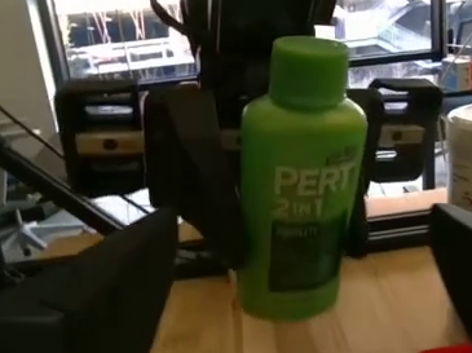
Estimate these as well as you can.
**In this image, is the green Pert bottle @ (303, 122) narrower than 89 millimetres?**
Yes.

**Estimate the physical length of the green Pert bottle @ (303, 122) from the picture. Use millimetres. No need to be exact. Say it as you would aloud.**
Ninety-one millimetres.

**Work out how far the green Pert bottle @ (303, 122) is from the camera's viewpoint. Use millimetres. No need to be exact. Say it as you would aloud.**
One hundred fourteen millimetres.

